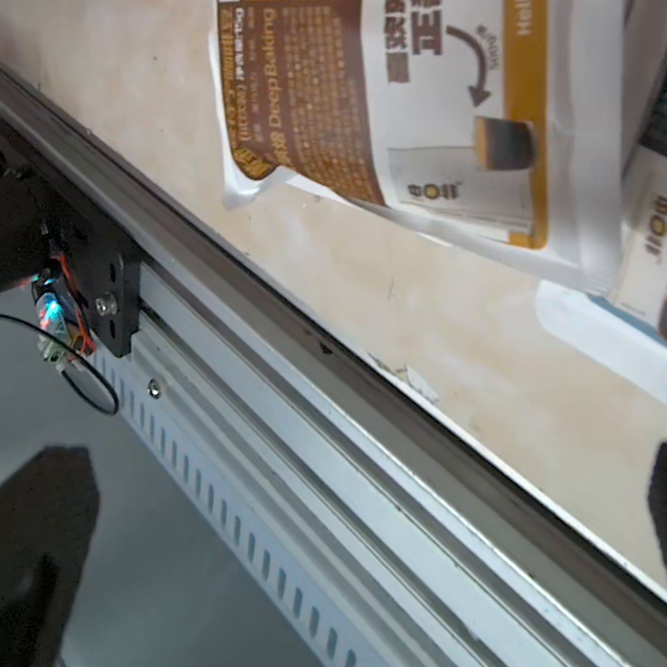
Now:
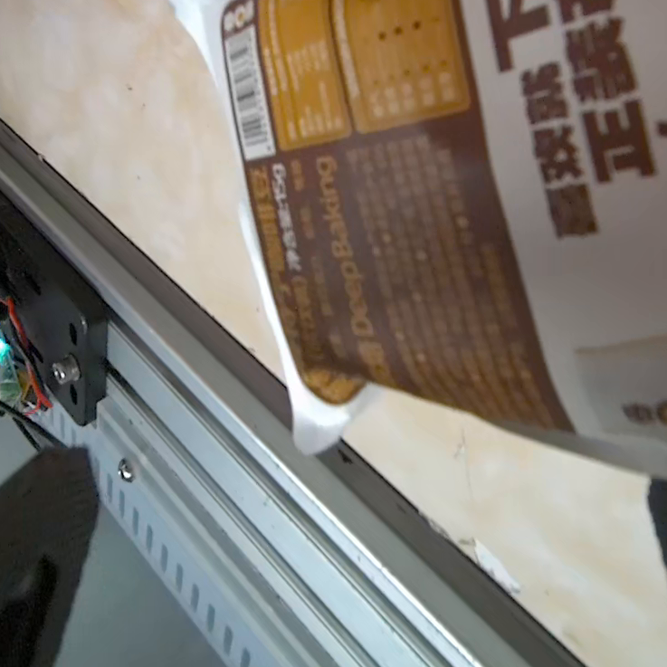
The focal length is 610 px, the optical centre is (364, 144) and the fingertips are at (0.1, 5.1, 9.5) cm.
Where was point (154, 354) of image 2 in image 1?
[178, 282]
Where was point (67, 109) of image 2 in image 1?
[109, 85]
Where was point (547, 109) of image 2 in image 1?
[395, 6]
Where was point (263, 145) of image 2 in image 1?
out of view
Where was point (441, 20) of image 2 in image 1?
out of view
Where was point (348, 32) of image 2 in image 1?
out of view
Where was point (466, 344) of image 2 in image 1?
[332, 139]
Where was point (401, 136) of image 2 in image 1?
[315, 4]
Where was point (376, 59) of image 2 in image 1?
out of view
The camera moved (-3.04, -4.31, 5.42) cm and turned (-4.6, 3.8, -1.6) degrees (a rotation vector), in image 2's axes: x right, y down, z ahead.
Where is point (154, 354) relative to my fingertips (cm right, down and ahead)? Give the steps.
In image 1: (178, 282)
Lens distortion: small
Without the rotation = (178, 282) rotated by (4.6, -3.8, 1.6) degrees = (133, 228)
Disparity in y = 228 - 354 = -126 px
Pixels from centre = 228 - 144 = 84 px
Depth = (focal length · move down - pixels from centre · move ahead) / disparity = (610 · (-4.31) - 84 · 5.42) / (-126) = (-2629.1 - 455.28) / (-126) = -3084.38 / (-126) = 24.5 cm
Right of the camera ≈ -8.4 cm
Down from the camera ≈ 7.9 cm
From the fingertips = (right, down, depth) - fingertips = (-8.4, 7.9, 24.5) - (0.1, 5.1, 9.5) = (-8.5, 2.8, 15.0) cm
Between the fingers? no
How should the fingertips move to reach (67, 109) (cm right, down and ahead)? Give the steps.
In image 1: (109, 85)
Lens distortion: small
Without the rotation = (109, 85) rotated by (4.6, -3.8, 1.6) degrees = (59, 24)
Disparity in y = 24 - 109 = -85 px
Pixels from centre = 24 - 144 = -120 px
Depth = (focal length · move down - pixels from centre · move ahead) / disparity = (610 · (-4.31) - (-120) · 5.42) / (-85) = (-2629.1 - (-650.4)) / (-85) = -1978.7 / (-85) = 23.3 cm
Right of the camera = (x - centre x) · depth / focal length = (67 - 364) · 23.3 / 610 = -11.3 cm
Down from the camera = (y - centre y) · depth / focal length = (109 - 144) · 23.3 / 610 = -1.3 cm
From the fingertips = (right, down, depth) - fingertips = (-11.3, -1.3, 23.3) - (0.1, 5.1, 9.5) = (-11.4, -6.4, 13.8) cm
Between the fingers? no
